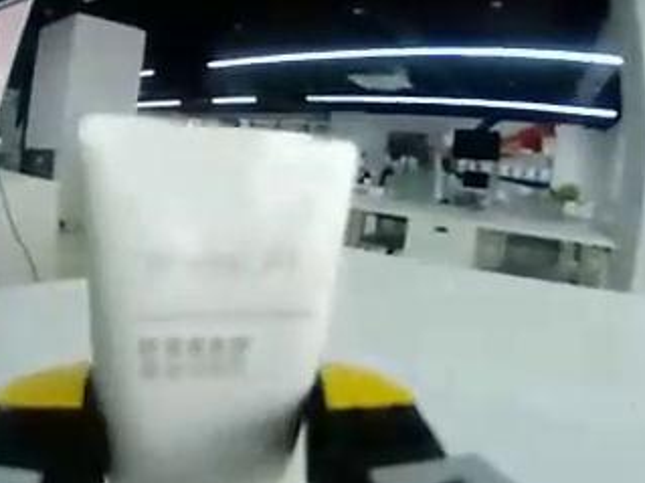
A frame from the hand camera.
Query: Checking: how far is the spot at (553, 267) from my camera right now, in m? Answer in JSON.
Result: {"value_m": 2.592}
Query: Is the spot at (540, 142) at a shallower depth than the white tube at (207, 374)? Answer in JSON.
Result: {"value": false}
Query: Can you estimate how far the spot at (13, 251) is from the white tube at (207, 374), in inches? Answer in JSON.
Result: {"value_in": 82.0}
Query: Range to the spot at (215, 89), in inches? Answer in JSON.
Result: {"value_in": 204.0}
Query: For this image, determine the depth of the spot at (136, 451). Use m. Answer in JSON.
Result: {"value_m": 0.083}
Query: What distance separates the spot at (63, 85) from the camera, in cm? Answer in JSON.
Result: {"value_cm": 379.7}
